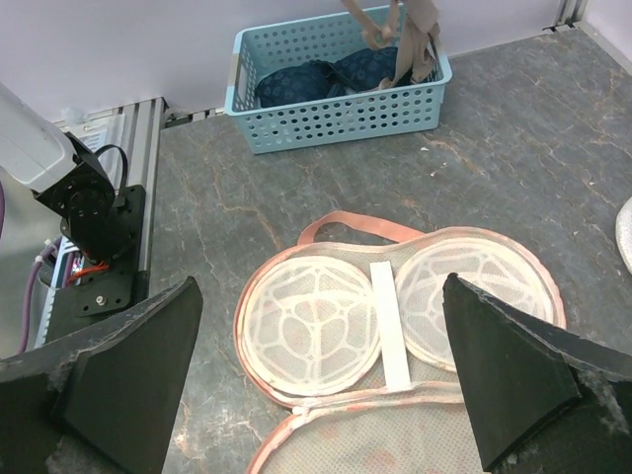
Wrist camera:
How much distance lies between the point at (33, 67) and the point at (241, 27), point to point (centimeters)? 33.6 centimeters
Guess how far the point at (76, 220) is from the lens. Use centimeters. 47.0 centimeters
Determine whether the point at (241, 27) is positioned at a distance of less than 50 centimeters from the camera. no
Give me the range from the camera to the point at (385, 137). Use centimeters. 60.3 centimeters
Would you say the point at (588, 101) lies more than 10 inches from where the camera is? yes
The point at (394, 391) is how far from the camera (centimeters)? 38.4 centimeters
